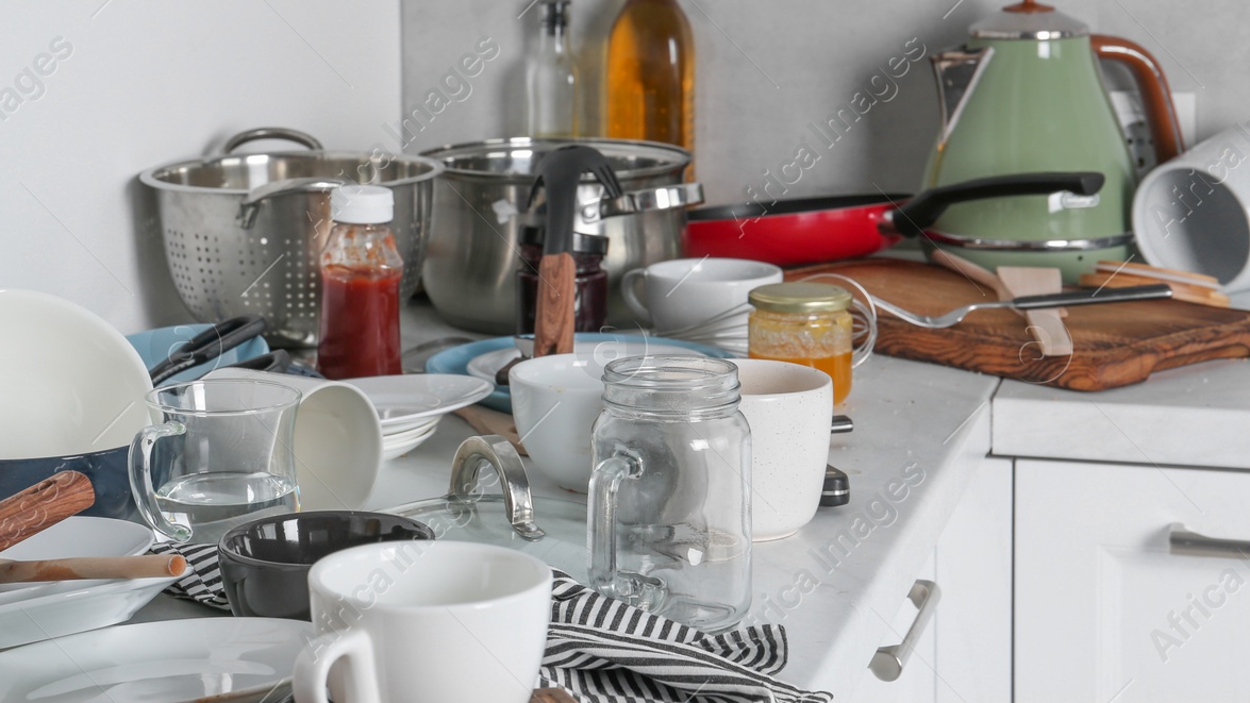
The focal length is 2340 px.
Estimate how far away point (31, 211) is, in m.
1.589
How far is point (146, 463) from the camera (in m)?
1.293
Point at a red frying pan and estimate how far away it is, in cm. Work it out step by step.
Location: (852, 218)
Endpoints: (688, 246), (1101, 178)
Apparent size = √((1101 - 688)² + (246 - 178)²) = 419 px
Physical size ≈ 33.7 cm
Distance from the camera = focal length × physical size / apparent size = 2340 × 33.7 / 419 = 188.2 cm
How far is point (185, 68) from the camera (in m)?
1.766
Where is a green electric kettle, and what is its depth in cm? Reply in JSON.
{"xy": [1042, 129], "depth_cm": 183.8}
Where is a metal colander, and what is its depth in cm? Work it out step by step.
Location: (277, 223)
Endpoints: (165, 248), (430, 197)
Apparent size = √((430 - 165)² + (248 - 197)²) = 270 px
Physical size ≈ 19.3 cm
Distance from the camera = focal length × physical size / apparent size = 2340 × 19.3 / 270 = 167.3 cm
